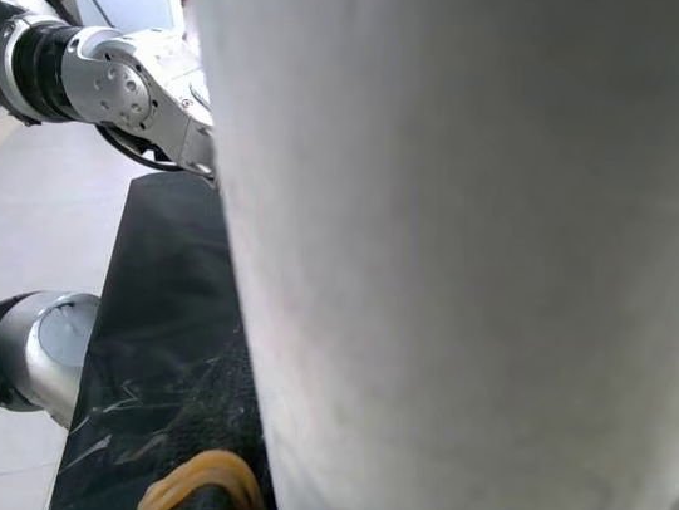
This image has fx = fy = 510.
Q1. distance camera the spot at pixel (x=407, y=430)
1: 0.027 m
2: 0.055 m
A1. 2

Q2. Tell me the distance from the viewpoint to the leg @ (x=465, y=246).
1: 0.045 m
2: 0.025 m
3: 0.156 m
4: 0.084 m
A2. 1

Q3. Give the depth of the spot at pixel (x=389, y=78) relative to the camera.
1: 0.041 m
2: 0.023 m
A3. 1

